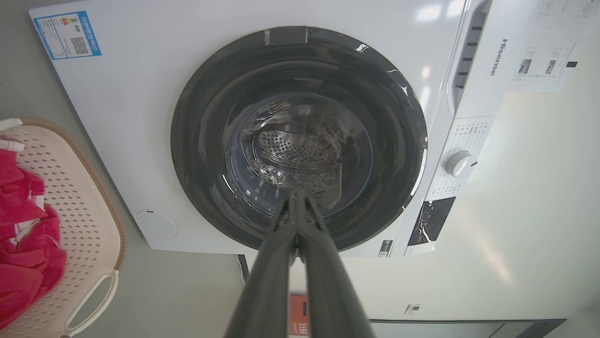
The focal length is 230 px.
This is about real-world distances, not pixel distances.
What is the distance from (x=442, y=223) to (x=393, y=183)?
25.7 cm

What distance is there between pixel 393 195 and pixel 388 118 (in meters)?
0.17

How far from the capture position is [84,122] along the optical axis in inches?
18.91

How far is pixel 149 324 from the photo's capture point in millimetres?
734

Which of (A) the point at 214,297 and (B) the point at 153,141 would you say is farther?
(A) the point at 214,297

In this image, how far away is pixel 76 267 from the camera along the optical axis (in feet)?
1.36

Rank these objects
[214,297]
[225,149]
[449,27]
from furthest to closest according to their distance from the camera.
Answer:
[214,297]
[225,149]
[449,27]

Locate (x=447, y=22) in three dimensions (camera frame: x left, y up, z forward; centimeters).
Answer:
(-23.9, 25.4, 36.6)

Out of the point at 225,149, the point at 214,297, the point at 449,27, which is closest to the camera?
the point at 449,27

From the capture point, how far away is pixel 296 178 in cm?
57.6

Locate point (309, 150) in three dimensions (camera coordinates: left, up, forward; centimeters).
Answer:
(-2.2, 6.6, 53.7)

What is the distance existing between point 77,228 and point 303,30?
542 mm

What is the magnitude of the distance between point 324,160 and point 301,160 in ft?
0.18

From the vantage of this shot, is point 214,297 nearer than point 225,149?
No

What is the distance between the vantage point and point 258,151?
0.54 m

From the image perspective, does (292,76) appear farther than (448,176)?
No

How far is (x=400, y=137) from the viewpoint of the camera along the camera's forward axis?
426 mm

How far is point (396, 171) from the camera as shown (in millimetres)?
464

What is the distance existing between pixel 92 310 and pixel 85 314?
12 millimetres

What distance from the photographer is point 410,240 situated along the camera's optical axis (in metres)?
0.65

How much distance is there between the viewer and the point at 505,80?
1.363 ft

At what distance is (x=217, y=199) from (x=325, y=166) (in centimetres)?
25.7

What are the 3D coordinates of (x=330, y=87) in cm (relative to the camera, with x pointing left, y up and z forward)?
(-5.4, 16.0, 40.6)
